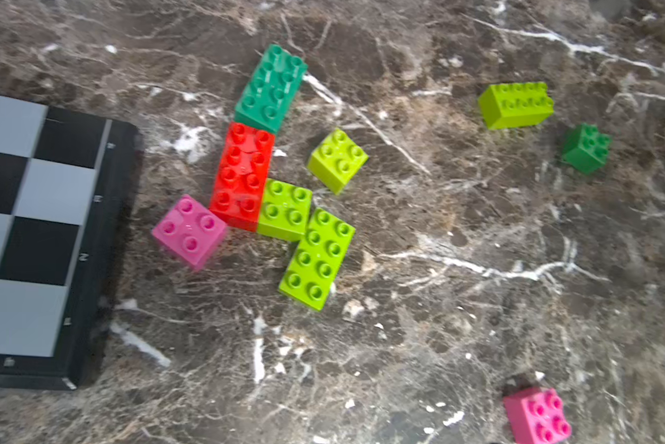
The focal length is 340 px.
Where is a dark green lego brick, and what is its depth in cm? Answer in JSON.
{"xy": [587, 145], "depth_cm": 32.3}
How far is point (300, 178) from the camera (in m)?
0.26
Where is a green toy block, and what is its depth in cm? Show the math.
Position in the image: (321, 251)
Edge pixels: (299, 300), (337, 218)
Span in pixels = √((337 − 299)² + (300 − 218)²) = 90 px
Physical span ≈ 6.3 cm
Distance = focal length × physical span / span in pixels = 340 × 6.3 / 90 = 23.8 cm
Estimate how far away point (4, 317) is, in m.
0.16
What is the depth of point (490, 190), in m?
0.31
